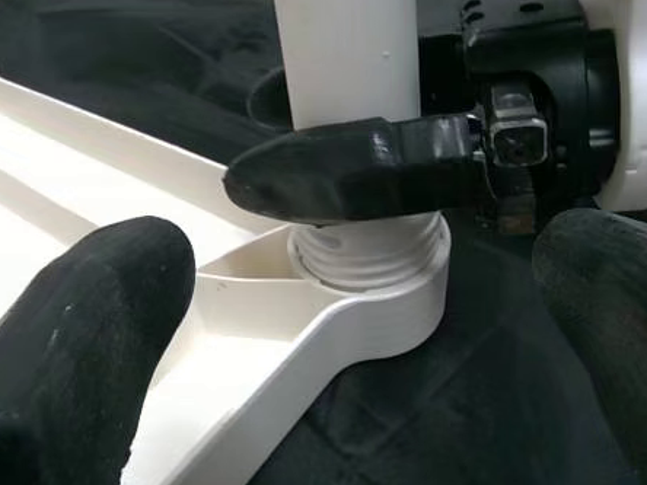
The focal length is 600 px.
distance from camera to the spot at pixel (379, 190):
12.2 cm
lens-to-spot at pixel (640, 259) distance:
7.5 cm
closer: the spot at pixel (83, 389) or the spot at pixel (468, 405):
the spot at pixel (83, 389)
